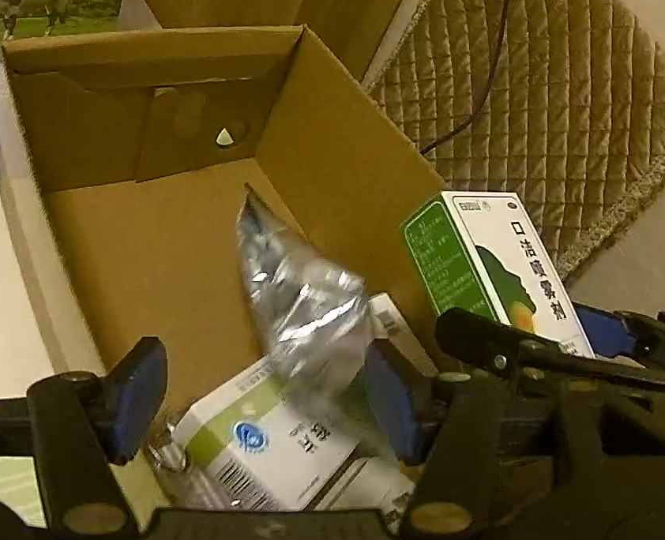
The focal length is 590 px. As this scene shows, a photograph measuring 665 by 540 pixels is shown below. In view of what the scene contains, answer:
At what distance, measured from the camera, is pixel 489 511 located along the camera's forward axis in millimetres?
66

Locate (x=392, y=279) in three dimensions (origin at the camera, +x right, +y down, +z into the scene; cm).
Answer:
(3.9, 0.6, 38.4)

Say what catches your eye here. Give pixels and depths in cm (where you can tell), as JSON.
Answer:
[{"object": "white carton", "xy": [274, 437], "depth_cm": 27.9}, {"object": "cardboard box", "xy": [195, 208], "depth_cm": 42.2}, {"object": "foil pouch", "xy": [302, 303]}]

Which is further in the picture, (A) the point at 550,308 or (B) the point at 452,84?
(B) the point at 452,84

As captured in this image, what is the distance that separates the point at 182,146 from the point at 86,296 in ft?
0.440

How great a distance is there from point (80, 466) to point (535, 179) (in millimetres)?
712

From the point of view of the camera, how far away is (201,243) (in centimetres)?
40.6

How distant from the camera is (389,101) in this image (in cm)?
84.6

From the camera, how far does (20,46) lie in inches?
10.62

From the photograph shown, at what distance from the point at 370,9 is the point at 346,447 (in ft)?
2.490

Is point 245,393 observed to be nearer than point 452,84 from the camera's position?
Yes

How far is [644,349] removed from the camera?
231 millimetres

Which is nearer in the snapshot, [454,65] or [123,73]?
[123,73]

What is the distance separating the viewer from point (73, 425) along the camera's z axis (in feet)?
0.265

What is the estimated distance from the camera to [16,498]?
25.7cm

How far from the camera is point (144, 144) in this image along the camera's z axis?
0.384 metres

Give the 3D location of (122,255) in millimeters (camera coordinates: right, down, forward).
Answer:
(-138, -8, 372)

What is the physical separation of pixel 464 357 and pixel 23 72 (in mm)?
270
